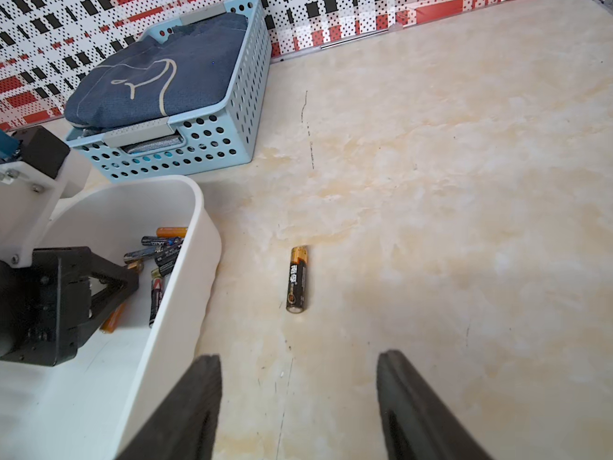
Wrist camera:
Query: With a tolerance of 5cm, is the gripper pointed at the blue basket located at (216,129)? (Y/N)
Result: N.
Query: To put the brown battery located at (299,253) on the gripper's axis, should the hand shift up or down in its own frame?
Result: Down.
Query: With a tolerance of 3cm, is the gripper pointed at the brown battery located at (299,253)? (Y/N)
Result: N.
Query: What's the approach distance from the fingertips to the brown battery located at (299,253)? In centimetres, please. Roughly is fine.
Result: Roughly 16cm.
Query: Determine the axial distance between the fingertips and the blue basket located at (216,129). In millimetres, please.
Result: Roughly 267mm.
